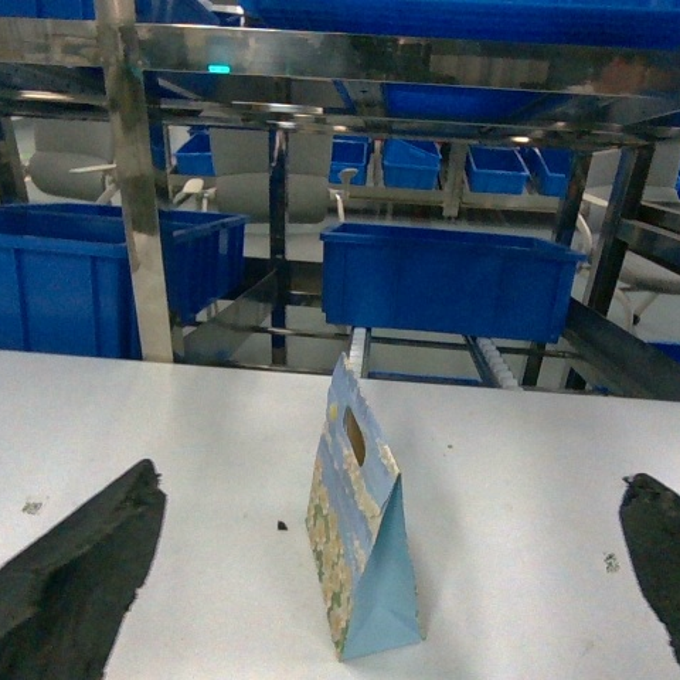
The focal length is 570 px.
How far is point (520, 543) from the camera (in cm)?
44.9
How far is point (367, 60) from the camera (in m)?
0.49
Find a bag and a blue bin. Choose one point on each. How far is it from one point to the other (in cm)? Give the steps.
Bag: at (356, 520), depth ≈ 34.1 cm
Blue bin: at (391, 276), depth ≈ 101.5 cm
Difference across the image ≈ 25.2 cm
Depth difference = 101.5 − 34.1 = 67.4 cm
Total distance = √(difference across the image² + depth difference²) = √(25.2² + 67.4²) = 72.0 cm
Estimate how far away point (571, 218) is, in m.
1.19
